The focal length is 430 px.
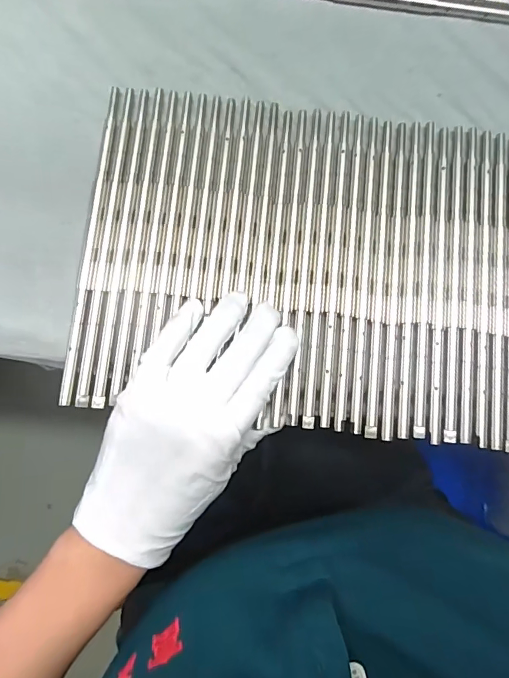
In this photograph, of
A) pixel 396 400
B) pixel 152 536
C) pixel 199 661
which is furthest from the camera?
pixel 396 400

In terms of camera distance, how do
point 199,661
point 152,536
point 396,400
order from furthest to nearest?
point 396,400
point 152,536
point 199,661

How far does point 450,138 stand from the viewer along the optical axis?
292 millimetres

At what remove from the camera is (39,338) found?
0.270 metres

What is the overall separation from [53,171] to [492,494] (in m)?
0.632

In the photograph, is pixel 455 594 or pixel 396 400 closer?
pixel 455 594

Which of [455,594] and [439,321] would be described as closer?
[455,594]

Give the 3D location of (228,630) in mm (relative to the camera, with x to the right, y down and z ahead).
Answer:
(-12, 135, 207)

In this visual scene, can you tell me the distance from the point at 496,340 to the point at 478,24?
0.233m

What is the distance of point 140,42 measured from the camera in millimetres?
293

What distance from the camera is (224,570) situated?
239mm

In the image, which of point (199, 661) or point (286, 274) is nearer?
point (199, 661)

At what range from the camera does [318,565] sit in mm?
227

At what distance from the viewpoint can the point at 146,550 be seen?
24.1 centimetres

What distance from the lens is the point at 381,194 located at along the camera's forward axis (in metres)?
0.285

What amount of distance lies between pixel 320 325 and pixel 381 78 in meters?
0.183

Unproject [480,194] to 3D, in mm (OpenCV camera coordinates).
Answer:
(154, -99, 288)

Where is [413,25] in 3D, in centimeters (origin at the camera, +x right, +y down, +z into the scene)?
(11.6, -22.7, 30.0)

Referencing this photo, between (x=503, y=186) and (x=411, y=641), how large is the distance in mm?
274

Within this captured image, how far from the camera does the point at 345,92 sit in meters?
0.292

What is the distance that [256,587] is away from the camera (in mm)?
223

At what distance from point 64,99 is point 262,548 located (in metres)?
0.315
